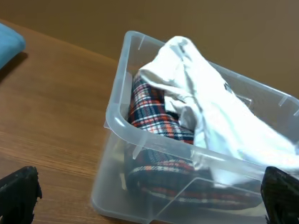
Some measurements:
(1) The plaid garment located at x=151, y=110 closer than 51 cm to the fingertips? Answer yes or no.
Solution: yes
